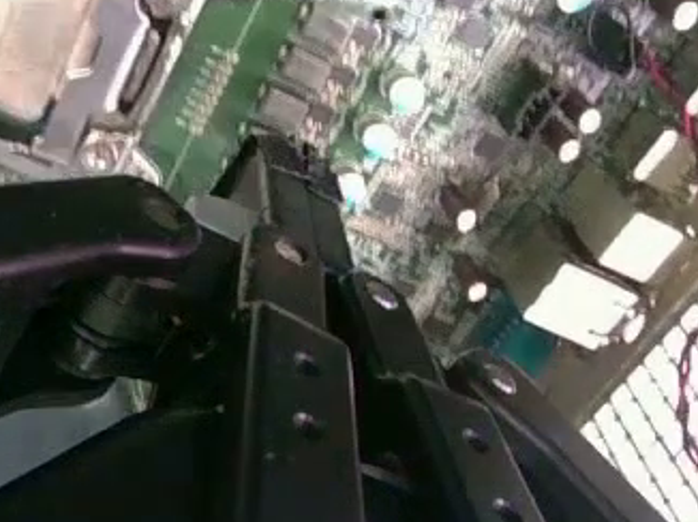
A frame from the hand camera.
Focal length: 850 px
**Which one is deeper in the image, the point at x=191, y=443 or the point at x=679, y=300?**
The point at x=679, y=300

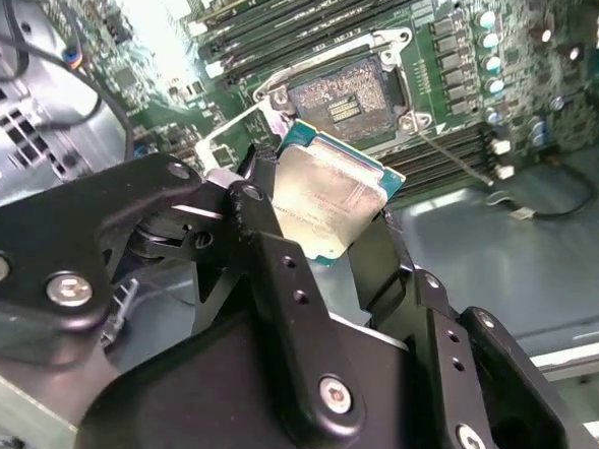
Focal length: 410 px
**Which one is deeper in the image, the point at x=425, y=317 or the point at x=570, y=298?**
The point at x=570, y=298

